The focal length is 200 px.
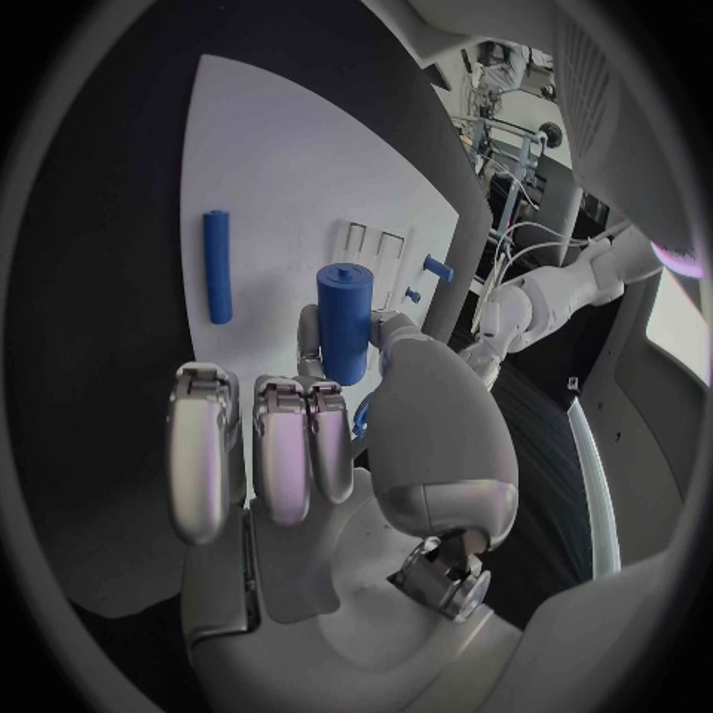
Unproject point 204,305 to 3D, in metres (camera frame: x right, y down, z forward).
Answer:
(-0.091, -0.025, 0.103)

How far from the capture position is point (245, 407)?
0.158 meters

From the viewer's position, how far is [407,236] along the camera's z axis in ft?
0.729

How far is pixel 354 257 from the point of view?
0.542ft

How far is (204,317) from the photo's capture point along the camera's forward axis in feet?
0.345

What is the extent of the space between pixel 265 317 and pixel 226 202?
0.234 feet

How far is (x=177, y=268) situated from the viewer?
0.083 m

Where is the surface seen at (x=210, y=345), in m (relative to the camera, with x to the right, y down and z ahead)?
(-0.096, -0.006, 0.116)

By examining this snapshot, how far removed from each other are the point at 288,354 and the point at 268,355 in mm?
21

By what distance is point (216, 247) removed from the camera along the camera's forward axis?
8.3 centimetres

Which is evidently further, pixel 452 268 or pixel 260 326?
pixel 452 268

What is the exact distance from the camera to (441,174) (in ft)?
0.735

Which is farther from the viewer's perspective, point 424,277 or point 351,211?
point 424,277

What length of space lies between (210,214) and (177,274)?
3.6cm

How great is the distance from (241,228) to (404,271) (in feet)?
0.651

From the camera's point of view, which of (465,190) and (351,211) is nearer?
(351,211)

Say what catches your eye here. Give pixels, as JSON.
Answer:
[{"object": "blue cylinder", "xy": [343, 320]}]

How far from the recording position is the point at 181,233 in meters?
0.076
